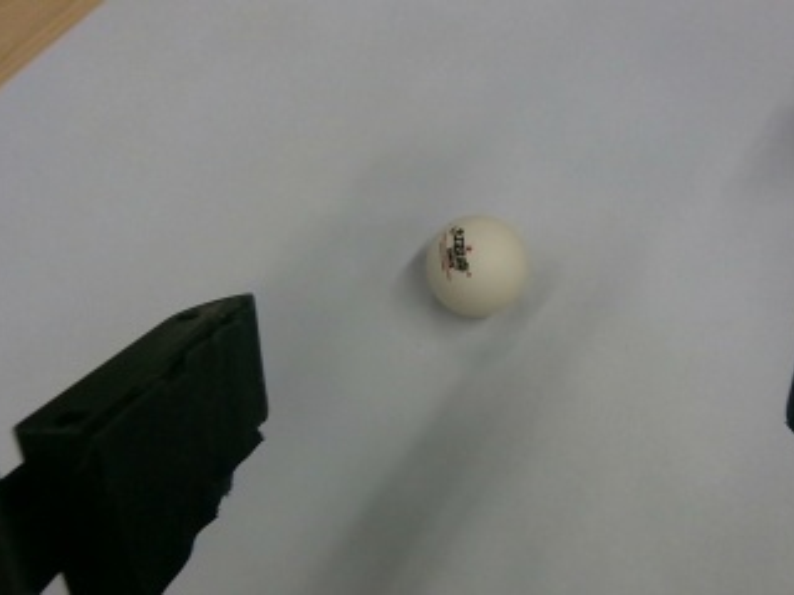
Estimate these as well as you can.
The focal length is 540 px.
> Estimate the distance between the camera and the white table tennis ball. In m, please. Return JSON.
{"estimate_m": 0.197}
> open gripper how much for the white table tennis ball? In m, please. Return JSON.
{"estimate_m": 0.038}
